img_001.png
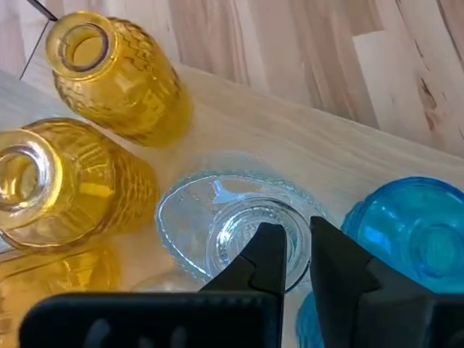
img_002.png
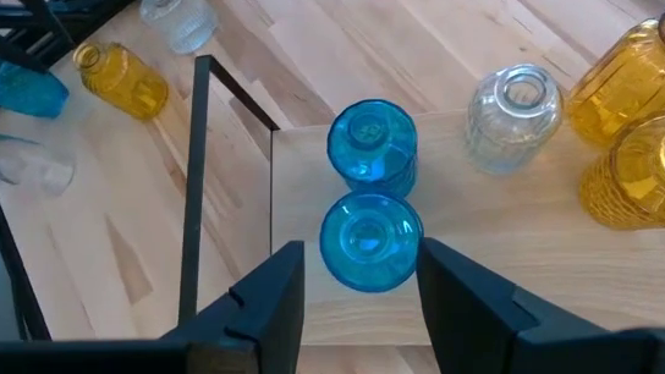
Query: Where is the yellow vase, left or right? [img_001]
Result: left
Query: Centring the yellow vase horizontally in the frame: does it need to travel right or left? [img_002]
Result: right
